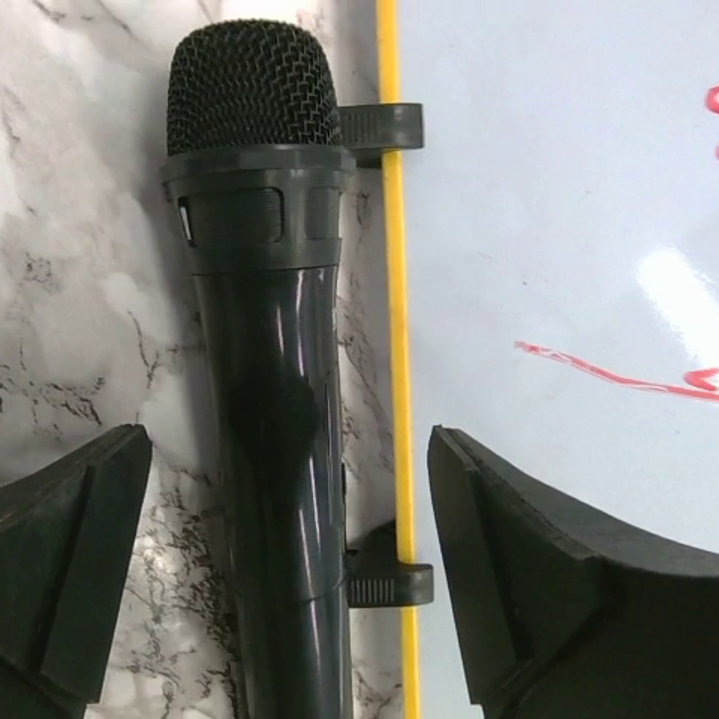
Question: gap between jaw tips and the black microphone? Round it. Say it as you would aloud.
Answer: Seven centimetres

